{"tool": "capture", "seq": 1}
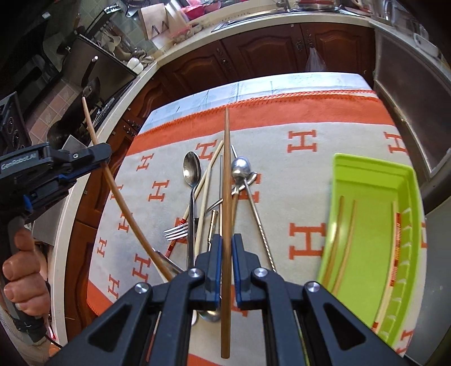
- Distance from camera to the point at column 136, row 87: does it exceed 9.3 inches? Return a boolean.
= true
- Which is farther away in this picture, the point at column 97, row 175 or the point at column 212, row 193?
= point at column 97, row 175
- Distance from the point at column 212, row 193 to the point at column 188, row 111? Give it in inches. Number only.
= 10.6
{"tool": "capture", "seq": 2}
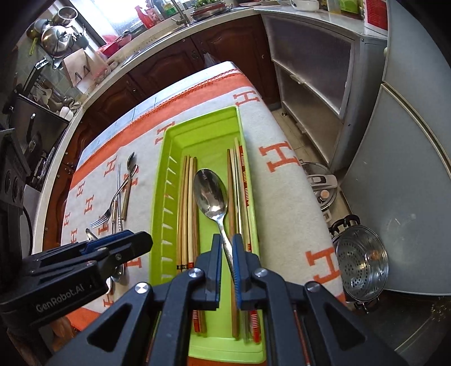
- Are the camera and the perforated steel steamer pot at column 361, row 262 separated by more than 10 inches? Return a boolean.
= true
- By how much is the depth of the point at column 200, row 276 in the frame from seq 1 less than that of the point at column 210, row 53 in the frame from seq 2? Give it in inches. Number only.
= 22.9
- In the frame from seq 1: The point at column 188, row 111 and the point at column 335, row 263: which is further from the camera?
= point at column 188, row 111
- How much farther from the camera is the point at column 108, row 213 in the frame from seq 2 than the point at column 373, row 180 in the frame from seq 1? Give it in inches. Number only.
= 4.9
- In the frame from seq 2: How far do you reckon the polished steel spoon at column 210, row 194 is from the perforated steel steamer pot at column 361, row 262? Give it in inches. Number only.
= 22.9
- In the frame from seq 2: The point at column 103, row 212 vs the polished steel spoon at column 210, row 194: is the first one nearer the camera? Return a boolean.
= false
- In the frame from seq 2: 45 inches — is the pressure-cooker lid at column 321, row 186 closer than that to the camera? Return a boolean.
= true
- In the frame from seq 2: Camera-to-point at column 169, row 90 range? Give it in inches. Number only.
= 16.3
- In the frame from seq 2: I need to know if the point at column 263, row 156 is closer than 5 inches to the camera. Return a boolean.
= false
